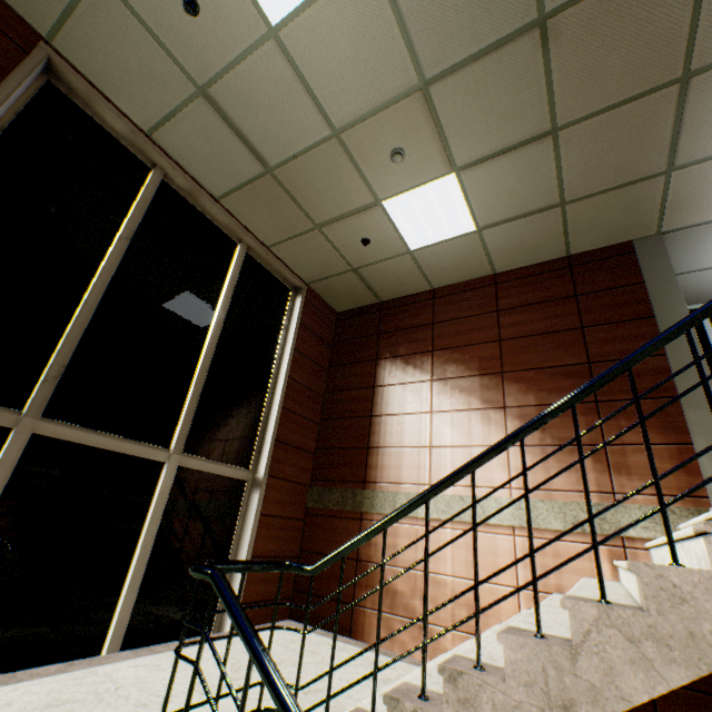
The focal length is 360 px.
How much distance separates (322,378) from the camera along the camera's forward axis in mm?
6371

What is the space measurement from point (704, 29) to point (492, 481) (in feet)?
14.8

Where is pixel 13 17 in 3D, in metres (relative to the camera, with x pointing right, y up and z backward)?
(-3.07, 3.04, -3.20)

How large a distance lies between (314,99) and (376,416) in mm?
4141

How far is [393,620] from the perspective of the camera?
4258 mm

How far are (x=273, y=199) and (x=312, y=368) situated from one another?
2726mm

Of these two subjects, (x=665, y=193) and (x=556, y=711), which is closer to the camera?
(x=556, y=711)

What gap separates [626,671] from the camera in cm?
135

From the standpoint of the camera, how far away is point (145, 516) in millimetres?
3705

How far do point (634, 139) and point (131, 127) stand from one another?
17.5ft

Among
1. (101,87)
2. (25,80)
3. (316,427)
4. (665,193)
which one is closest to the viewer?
(25,80)

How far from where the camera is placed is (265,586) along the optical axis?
4664 mm

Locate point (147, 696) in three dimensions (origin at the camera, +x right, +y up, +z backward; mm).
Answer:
(-1468, -2400, -2506)

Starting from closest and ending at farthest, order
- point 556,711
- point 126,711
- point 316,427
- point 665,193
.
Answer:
point 556,711 < point 126,711 < point 665,193 < point 316,427

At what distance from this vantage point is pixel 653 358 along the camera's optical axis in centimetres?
403

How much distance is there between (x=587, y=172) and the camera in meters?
3.96

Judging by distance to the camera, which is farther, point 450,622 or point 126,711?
point 450,622

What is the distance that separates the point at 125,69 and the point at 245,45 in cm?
132

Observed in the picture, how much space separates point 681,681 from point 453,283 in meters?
5.21

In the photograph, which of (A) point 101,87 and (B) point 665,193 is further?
(B) point 665,193

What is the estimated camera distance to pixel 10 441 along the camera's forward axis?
2871 mm

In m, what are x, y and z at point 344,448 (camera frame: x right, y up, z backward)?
(-0.19, -1.48, -5.66)

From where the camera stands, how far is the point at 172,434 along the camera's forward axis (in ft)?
13.4
